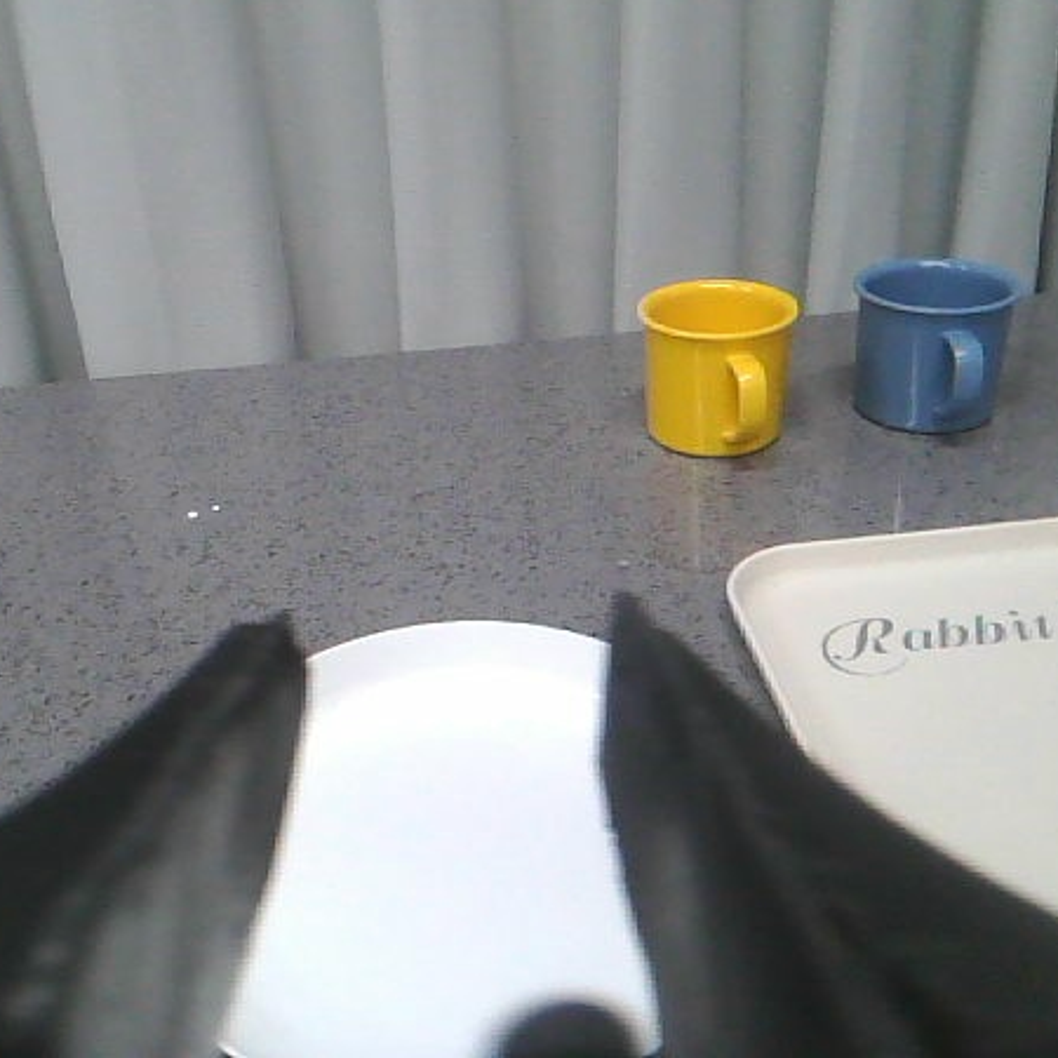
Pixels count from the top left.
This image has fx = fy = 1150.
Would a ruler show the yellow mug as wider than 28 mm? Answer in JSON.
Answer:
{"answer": true}
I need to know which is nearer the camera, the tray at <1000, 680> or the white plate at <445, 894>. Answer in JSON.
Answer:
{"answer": "white plate"}
